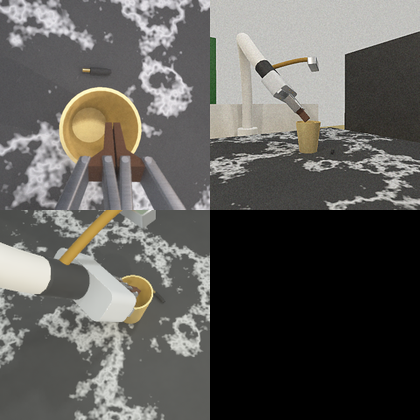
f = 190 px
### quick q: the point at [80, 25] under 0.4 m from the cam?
Yes.

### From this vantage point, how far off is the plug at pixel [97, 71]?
0.244 m.

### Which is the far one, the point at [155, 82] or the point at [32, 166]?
The point at [155, 82].

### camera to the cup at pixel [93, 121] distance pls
0.244 m.

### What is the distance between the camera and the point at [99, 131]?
0.245 m.

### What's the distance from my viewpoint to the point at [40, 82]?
0.236 m.

